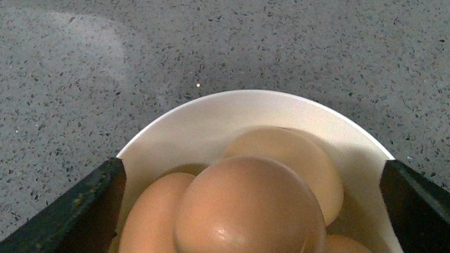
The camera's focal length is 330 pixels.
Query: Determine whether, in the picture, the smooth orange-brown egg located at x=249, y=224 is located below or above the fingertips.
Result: below
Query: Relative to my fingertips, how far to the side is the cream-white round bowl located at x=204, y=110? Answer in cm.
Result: 1.5 to the left
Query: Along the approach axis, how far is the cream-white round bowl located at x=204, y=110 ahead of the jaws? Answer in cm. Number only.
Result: 4.1
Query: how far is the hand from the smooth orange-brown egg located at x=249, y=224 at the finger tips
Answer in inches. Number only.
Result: 1.0
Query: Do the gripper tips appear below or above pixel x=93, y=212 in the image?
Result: above
